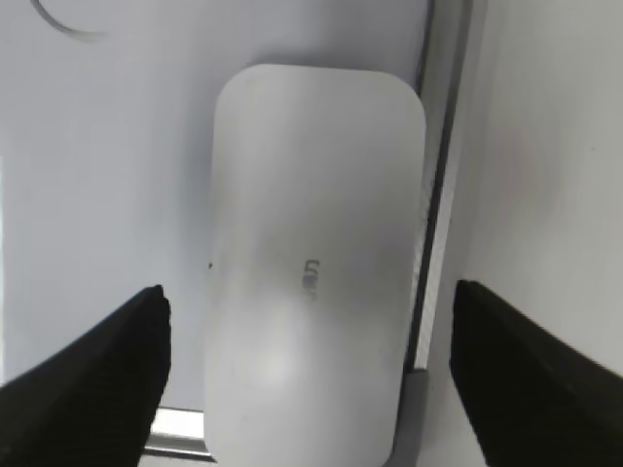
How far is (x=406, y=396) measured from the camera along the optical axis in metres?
0.176

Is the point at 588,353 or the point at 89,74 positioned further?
the point at 588,353

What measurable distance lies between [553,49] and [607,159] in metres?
0.045

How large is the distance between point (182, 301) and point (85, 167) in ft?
0.196

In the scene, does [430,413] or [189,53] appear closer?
[189,53]

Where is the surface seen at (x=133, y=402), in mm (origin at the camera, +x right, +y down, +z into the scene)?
(-36, 38, 98)

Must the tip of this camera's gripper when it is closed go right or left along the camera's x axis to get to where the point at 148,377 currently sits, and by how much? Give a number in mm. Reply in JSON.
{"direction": "left", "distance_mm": 35}

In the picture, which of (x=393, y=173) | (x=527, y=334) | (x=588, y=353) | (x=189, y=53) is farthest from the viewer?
(x=588, y=353)

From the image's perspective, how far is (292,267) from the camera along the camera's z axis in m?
0.143

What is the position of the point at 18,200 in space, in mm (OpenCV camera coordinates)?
(-107, -5, 174)

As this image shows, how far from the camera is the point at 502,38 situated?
6.63 inches

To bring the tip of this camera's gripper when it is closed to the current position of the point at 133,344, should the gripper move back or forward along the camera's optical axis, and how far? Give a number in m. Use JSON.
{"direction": "back", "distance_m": 0.025}

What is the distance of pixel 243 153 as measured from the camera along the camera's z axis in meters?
0.141

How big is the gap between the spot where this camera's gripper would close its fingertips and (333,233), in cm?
2.9

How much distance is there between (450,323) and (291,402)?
0.070 m

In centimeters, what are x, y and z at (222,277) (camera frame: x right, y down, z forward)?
(-2.8, 1.9, 14.5)

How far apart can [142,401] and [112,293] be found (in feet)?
0.291

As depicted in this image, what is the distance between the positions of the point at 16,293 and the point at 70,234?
0.103ft

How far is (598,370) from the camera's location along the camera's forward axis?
8.1 cm

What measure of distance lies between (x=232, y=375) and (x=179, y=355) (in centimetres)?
4.0

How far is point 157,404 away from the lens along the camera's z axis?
111 mm

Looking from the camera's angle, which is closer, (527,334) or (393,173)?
(527,334)

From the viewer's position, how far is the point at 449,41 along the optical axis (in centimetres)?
16.1

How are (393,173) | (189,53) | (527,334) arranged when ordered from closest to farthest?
1. (527,334)
2. (393,173)
3. (189,53)

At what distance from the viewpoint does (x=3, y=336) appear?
0.183 m

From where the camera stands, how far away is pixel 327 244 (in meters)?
0.142

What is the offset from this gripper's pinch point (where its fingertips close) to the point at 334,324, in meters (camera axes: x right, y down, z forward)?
(0.008, 0.008, 0.026)
